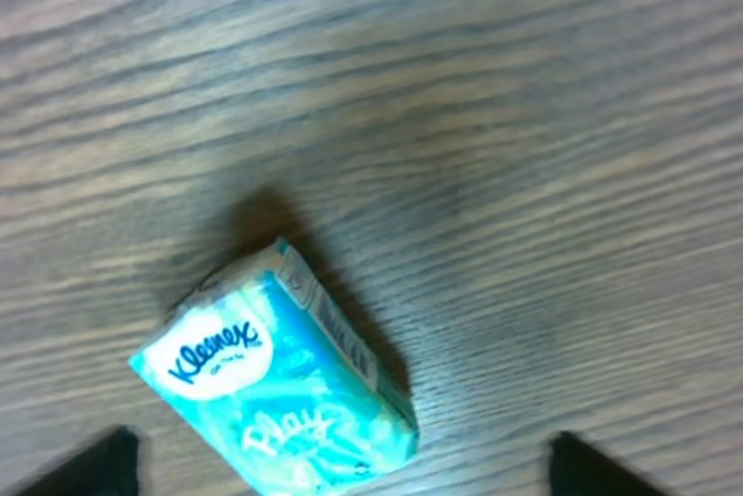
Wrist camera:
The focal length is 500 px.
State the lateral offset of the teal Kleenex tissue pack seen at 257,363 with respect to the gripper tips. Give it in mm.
26 mm to the left
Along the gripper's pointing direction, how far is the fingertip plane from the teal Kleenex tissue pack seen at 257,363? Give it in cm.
3.5 cm
